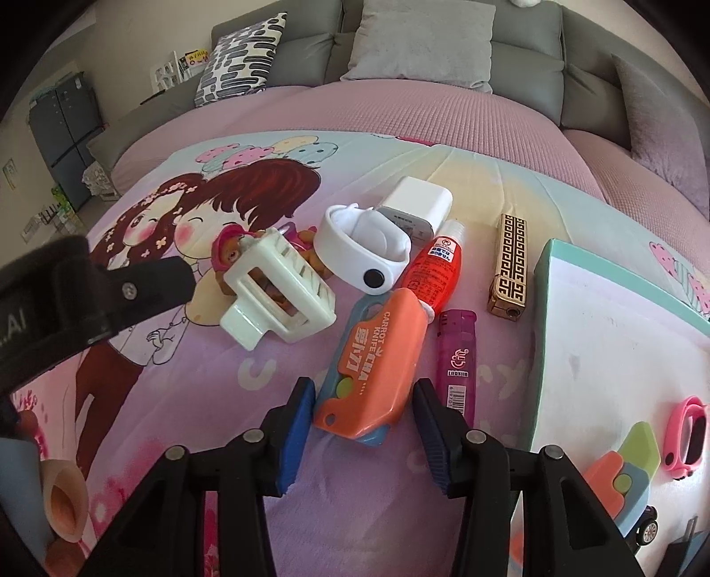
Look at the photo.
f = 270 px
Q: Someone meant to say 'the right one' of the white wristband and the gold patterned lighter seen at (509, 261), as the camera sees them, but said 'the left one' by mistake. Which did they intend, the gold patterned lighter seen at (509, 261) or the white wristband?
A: The gold patterned lighter
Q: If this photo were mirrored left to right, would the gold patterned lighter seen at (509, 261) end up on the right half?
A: No
